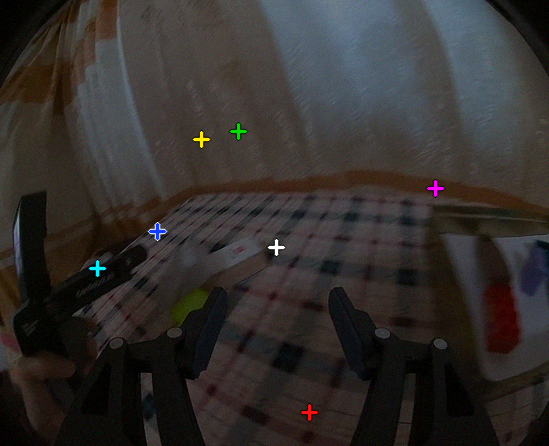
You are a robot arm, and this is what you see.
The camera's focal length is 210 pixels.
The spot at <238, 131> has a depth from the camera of 39 cm.
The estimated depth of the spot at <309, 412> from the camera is 11 cm.
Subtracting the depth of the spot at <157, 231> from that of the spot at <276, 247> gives -14 cm.
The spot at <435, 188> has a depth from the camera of 27 cm.
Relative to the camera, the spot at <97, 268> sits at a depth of 12 cm.
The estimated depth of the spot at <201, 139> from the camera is 43 cm.
